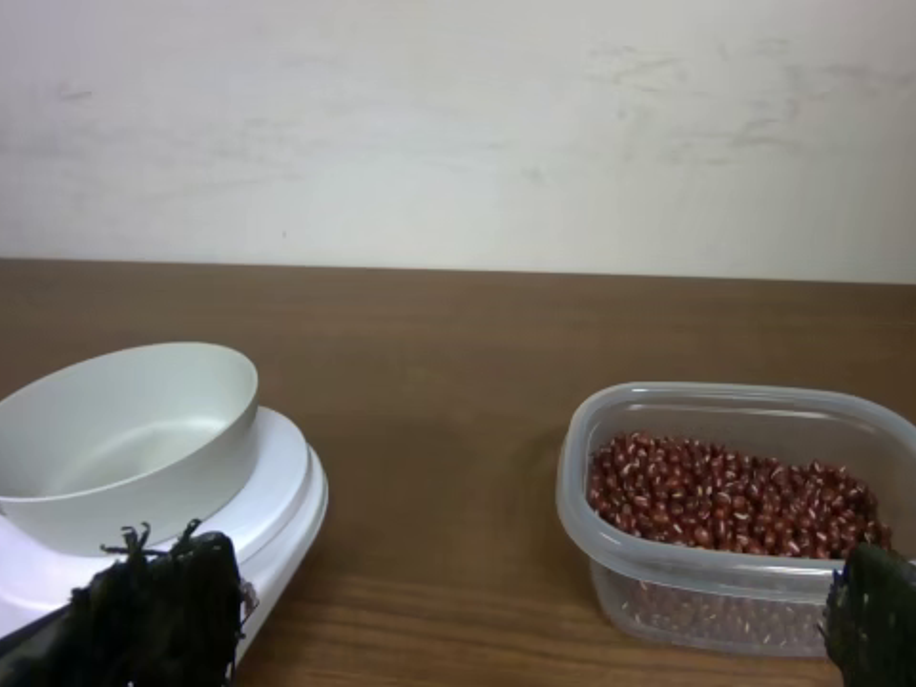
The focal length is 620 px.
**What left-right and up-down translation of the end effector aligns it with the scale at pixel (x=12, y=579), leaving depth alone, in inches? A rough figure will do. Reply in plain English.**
About 9 inches to the left and 5 inches down.

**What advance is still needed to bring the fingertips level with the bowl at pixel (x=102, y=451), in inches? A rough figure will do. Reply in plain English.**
About 8 inches along the axis.

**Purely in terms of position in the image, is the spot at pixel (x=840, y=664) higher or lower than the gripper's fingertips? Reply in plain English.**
In the image, the spot at pixel (x=840, y=664) appears lower than the gripper's fingertips.

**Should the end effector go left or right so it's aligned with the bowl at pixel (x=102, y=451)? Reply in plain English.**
Left, as far as I can tell.

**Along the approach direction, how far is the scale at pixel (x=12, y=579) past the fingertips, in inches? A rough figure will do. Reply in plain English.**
5 inches ahead.

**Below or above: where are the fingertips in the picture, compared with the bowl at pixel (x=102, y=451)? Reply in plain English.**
The fingertips appear below the bowl at pixel (x=102, y=451) in the picture.

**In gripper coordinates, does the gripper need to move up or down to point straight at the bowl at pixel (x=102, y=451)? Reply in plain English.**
In the tool frame, the vertical direction toward the bowl at pixel (x=102, y=451) is down.

